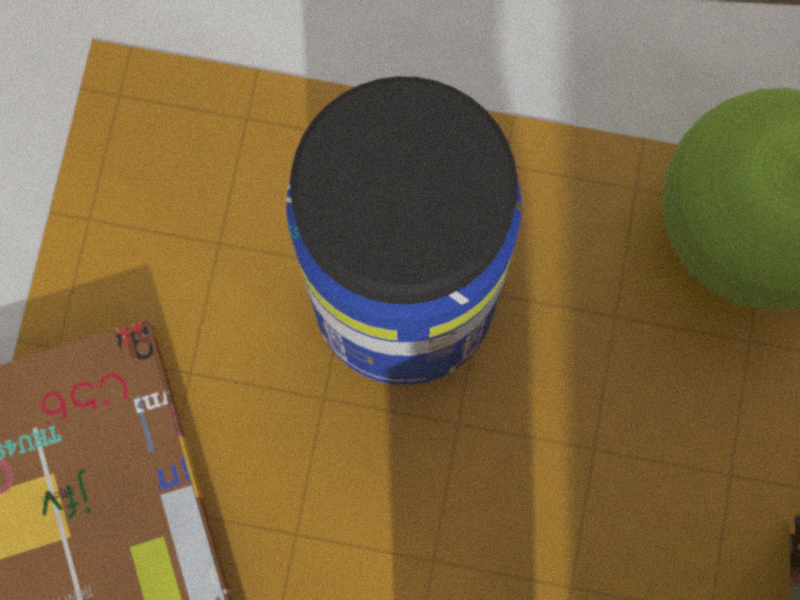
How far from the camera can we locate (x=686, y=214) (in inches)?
17.10

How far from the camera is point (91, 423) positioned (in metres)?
0.46

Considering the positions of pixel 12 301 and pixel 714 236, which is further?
pixel 12 301

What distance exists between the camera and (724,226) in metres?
0.42

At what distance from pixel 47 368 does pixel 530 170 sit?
0.568 feet

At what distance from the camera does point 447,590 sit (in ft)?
1.50

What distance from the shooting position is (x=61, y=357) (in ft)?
1.51

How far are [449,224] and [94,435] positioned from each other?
16.9 cm

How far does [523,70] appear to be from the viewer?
1.619 feet

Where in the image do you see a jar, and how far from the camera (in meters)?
(404, 225), 0.341 meters

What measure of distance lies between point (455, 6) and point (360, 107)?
0.16 m

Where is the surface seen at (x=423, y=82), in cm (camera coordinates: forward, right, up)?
(34.9, 0.6, 5.3)

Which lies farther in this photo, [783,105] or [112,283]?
[112,283]

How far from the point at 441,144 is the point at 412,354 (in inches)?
3.22

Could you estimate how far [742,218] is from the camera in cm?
42.1

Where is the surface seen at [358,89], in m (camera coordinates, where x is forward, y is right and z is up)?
(0.349, -0.010, 0.052)

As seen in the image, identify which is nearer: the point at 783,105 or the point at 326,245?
the point at 326,245

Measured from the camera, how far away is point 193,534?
0.45 metres
